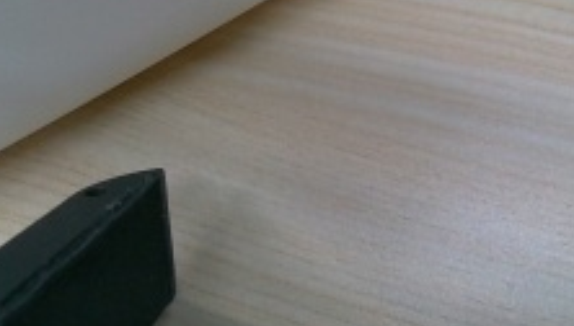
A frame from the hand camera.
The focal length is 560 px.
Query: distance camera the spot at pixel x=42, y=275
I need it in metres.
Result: 0.069 metres
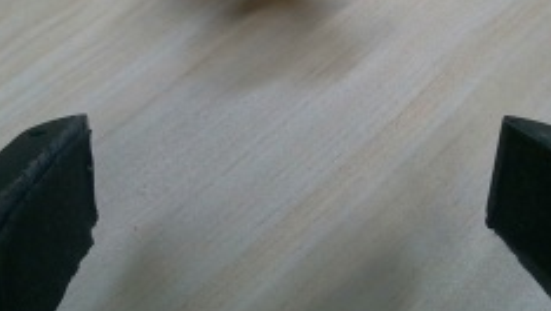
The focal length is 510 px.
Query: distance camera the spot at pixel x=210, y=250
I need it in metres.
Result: 0.122 metres
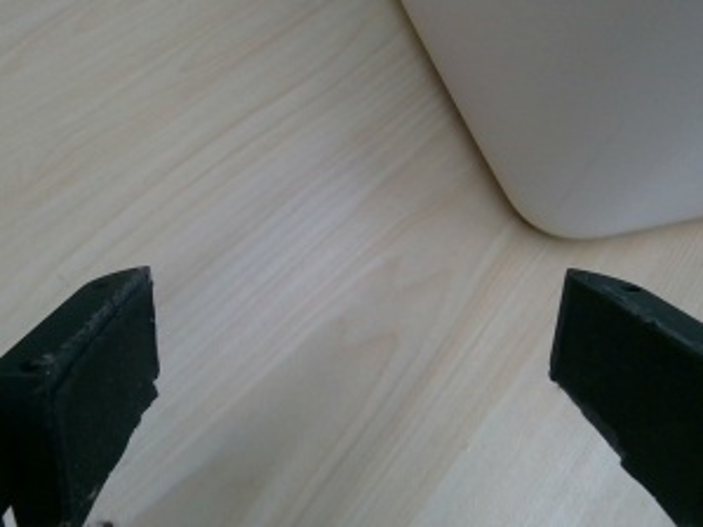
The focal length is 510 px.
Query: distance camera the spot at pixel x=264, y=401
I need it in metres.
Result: 0.201 metres
